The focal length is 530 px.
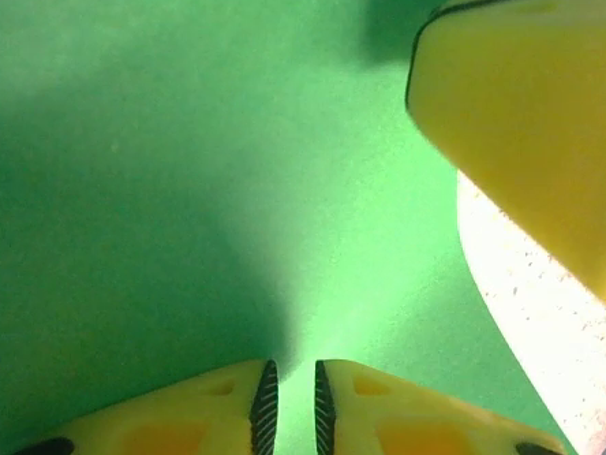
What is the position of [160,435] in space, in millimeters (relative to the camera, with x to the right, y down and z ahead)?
(-18, 26, 68)

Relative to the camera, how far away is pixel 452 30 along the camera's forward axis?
66mm

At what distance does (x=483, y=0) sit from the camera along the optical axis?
0.07 m

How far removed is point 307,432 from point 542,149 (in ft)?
0.24

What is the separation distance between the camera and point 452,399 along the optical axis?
7.5 cm

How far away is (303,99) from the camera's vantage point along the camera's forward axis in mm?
76

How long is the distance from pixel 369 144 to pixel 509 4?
0.03 m

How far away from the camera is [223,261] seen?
0.254 feet

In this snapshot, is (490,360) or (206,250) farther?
(490,360)

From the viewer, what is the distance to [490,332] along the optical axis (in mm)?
155

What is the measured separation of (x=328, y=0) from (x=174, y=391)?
0.06 m

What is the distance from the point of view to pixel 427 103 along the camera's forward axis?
0.238ft

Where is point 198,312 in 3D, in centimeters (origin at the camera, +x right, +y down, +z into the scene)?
(-1.5, 1.2, 7.8)

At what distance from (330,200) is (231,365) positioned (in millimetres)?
31

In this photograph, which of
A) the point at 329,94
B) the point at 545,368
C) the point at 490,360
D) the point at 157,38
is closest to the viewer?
the point at 157,38

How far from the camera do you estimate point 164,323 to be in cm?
7.4

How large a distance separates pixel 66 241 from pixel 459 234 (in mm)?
88

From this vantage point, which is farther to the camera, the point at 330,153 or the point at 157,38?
the point at 330,153

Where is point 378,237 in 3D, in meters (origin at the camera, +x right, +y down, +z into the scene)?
(0.014, 0.002, 0.102)

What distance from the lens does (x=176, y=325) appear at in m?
0.08

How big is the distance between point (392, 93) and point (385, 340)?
0.180 feet

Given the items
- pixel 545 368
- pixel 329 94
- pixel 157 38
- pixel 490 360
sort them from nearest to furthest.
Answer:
pixel 157 38
pixel 329 94
pixel 490 360
pixel 545 368

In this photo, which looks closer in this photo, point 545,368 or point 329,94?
point 329,94
